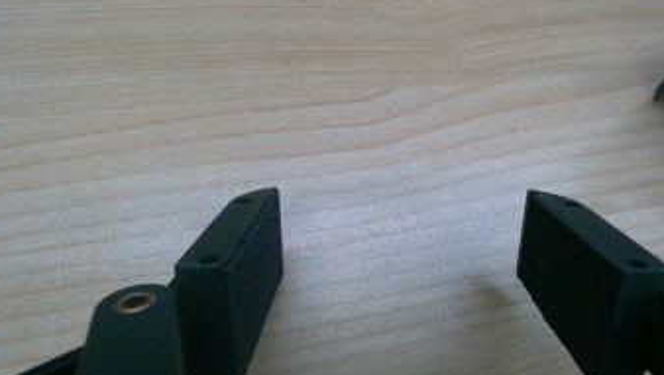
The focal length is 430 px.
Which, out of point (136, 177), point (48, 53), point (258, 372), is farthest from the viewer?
point (48, 53)

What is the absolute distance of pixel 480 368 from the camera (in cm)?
10.3

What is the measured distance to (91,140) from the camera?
0.14m

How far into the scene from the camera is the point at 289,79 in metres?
0.15

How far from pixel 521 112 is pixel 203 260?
0.12m

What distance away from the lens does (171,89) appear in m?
0.14

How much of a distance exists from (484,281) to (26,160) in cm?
13.7

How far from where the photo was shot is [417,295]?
0.11m

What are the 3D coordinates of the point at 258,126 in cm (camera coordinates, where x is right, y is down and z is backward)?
(-2.3, -1.9, -13.8)

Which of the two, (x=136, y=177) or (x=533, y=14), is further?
(x=533, y=14)

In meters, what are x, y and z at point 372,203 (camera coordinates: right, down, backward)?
(0.012, 0.005, -0.126)

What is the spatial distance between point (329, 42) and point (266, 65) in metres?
0.03

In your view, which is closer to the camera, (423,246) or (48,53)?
(423,246)

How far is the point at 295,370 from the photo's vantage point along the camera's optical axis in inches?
4.05

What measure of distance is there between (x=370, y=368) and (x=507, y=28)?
137 millimetres

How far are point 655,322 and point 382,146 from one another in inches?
3.45

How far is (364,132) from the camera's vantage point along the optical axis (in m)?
0.14

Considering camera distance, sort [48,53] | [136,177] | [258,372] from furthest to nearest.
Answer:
[48,53], [136,177], [258,372]

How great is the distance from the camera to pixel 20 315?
109 millimetres

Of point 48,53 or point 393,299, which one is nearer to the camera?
point 393,299

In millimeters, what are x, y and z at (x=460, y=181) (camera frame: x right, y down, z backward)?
(40, -2, -130)

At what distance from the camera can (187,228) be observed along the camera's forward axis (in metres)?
0.12

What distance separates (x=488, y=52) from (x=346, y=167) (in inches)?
2.96
